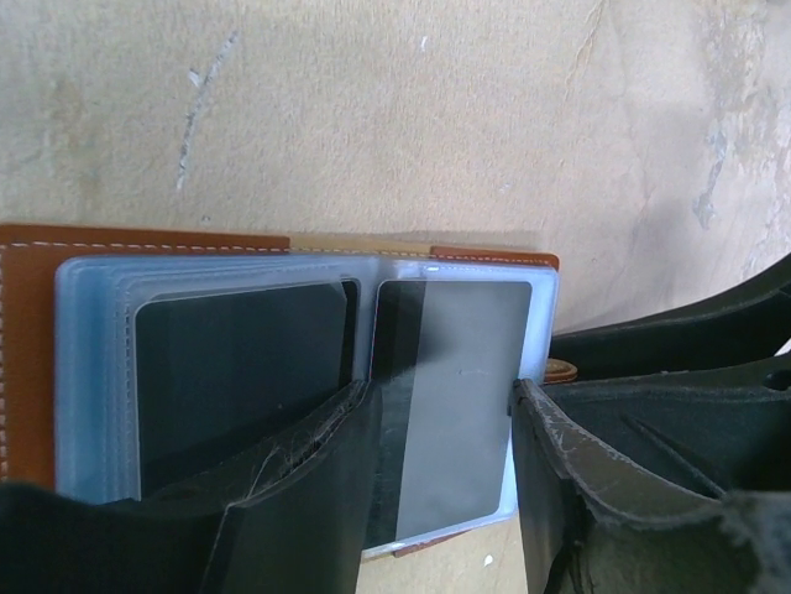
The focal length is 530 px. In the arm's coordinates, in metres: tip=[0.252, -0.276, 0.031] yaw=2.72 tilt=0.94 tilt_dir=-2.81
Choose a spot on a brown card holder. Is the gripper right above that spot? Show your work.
Brown card holder: pixel (21, 253)
Where the gripper would land: (413, 379)
Offset right in the image: about -0.083 m
Offset up in the image: about 0.046 m
Image right, in the arm's axes = (cos(yaw), sin(yaw)) = (cos(2.72), sin(2.72)) = (-0.912, 0.409)
Image up, in the arm's axes = (-sin(yaw), cos(yaw)) = (-0.409, -0.912)
Move = offset right * image right + offset up * image up = -0.083 * (-0.912, 0.409) + 0.046 * (-0.409, -0.912) = (0.057, -0.076) m
Goal = tip + move = (0.252, -0.276) + (0.057, -0.076) = (0.309, -0.352) m
Distance to move = sqrt(0.057^2 + (-0.076)^2) = 0.095 m
Lined up (within 0.02 m)? 0.095 >= 0.02, so no
